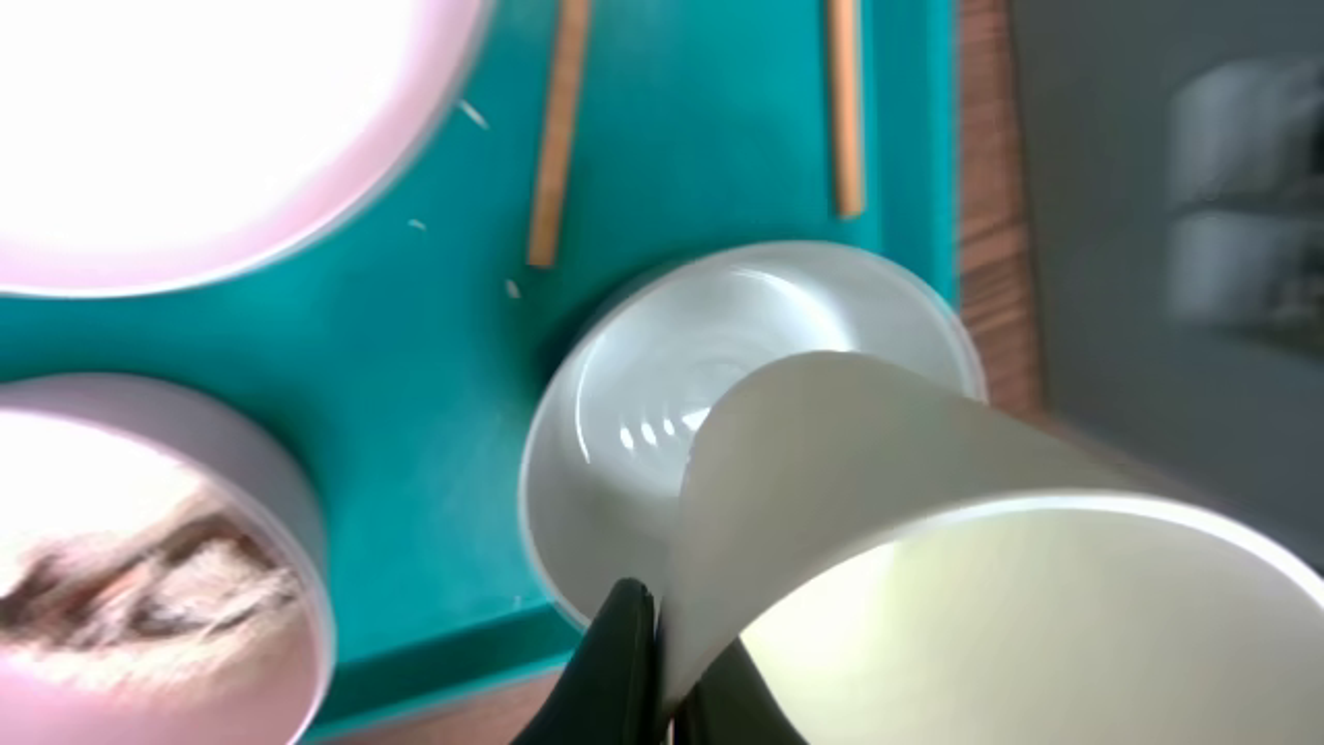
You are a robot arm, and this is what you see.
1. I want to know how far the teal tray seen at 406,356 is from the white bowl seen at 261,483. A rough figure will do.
The straight-line distance between the teal tray seen at 406,356 and the white bowl seen at 261,483 is 5 cm.
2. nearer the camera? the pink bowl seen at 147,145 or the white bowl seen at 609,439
Of the pink bowl seen at 147,145 and the white bowl seen at 609,439, the shallower in depth is the pink bowl.
